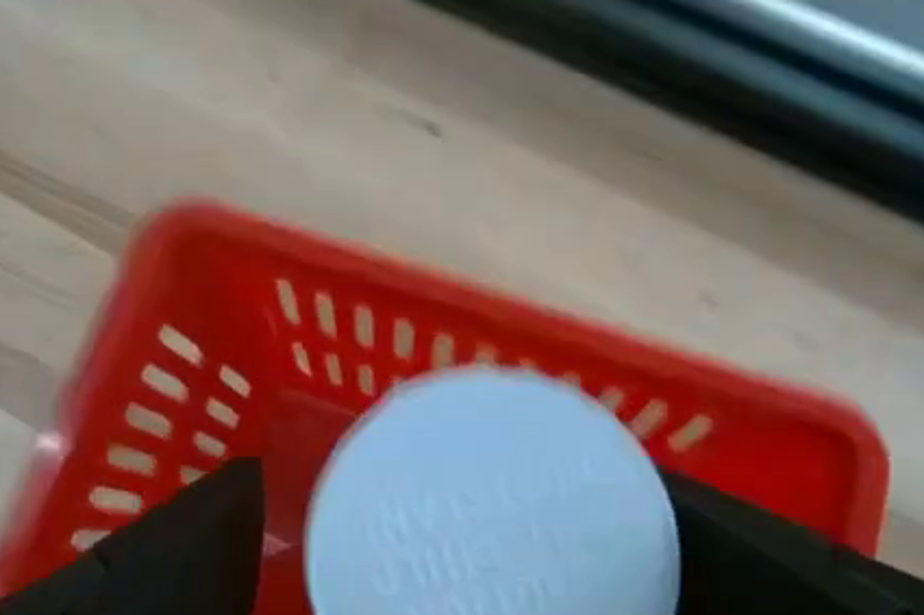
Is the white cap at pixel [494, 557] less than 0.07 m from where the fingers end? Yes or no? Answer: Yes
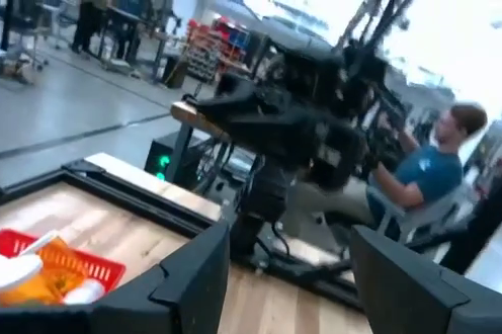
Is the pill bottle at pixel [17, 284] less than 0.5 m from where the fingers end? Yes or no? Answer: Yes
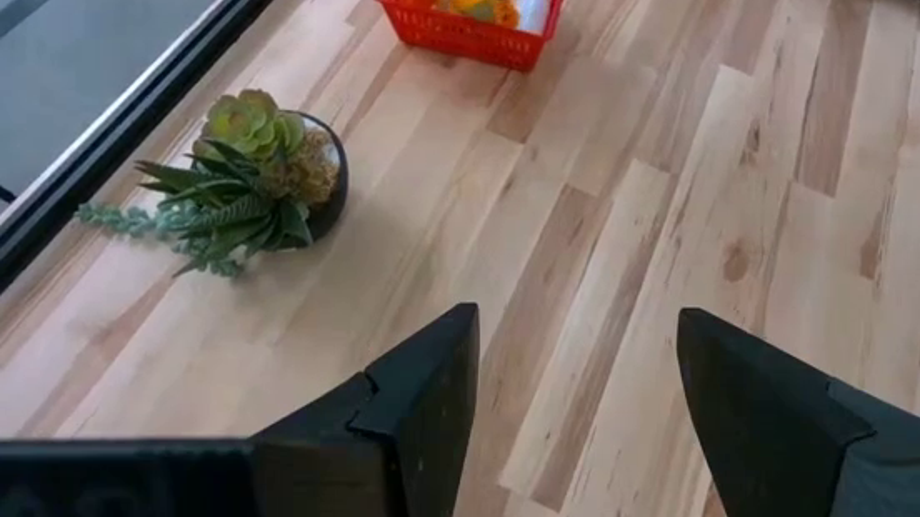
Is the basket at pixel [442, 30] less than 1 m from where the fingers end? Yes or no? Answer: Yes
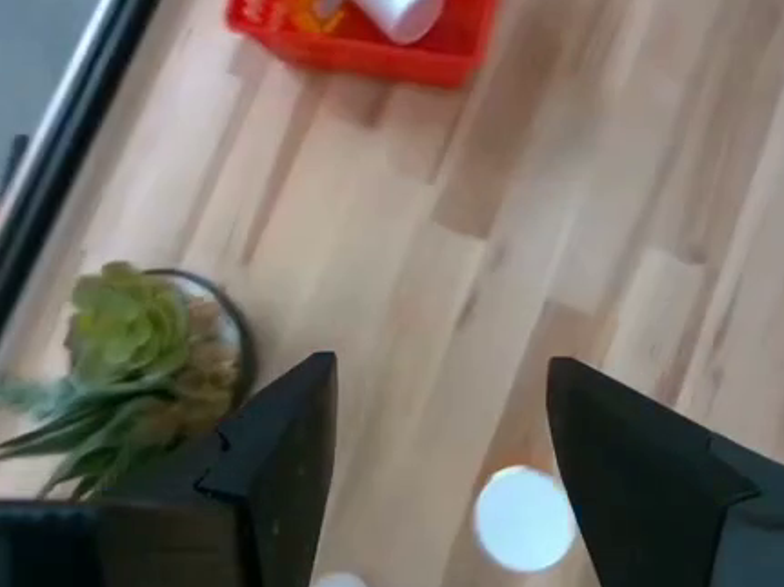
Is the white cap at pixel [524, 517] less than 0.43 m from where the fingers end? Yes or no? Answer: Yes
